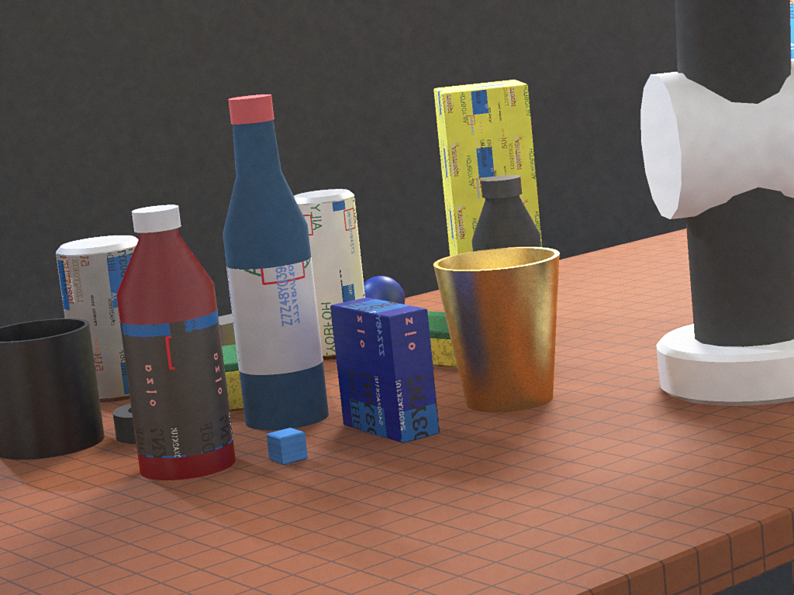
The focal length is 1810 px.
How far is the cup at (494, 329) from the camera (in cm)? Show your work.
Actual span ≈ 7.4 cm
Endpoints: (448, 329), (555, 329)
Span in pixels = 555 - 448 = 107 px
Distance = focal length * actual span / span in pixels = 1810 * 7.4 / 107 = 125.2 cm
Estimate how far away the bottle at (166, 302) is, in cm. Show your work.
Actual span ≈ 17.6 cm
Endpoints: (154, 206), (188, 478)
Span in pixels = sqrt((188 - 154)^2 + (478 - 206)^2) = 274 px
Distance = focal length * actual span / span in pixels = 1810 * 17.6 / 274 = 116.3 cm
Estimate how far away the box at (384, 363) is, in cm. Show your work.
Actual span ≈ 9.5 cm
Endpoints: (378, 300), (392, 439)
Span in pixels = sqrt((392 - 378)^2 + (439 - 300)^2) = 140 px
Distance = focal length * actual span / span in pixels = 1810 * 9.5 / 140 = 122.8 cm
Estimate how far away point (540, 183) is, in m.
2.255
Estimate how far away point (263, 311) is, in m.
1.254
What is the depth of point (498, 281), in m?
1.225
